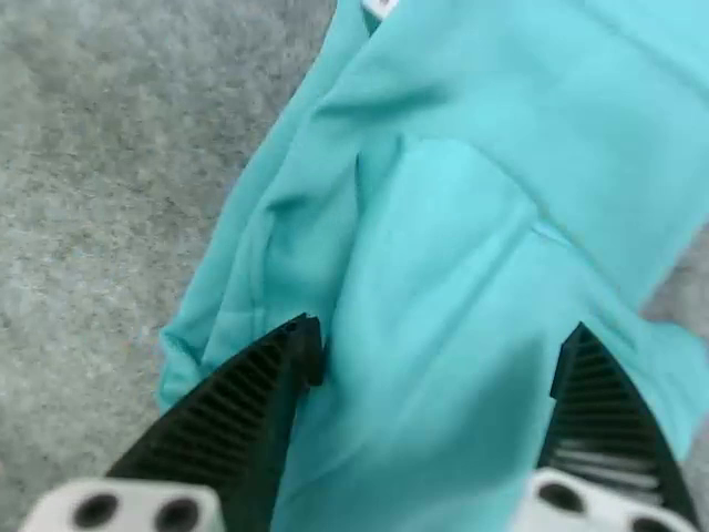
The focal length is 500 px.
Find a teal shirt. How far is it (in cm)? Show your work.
Location: (476, 222)
Opposite edges: (199, 266), (670, 266)
Span in pixels = 670 - 199 = 471 px
True span ≈ 13.3 cm
Depth = focal length × true span / span in pixels = 500 × 13.3 / 471 = 14.1 cm
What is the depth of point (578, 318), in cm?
13.9
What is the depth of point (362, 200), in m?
0.135
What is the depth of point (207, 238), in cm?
14.9
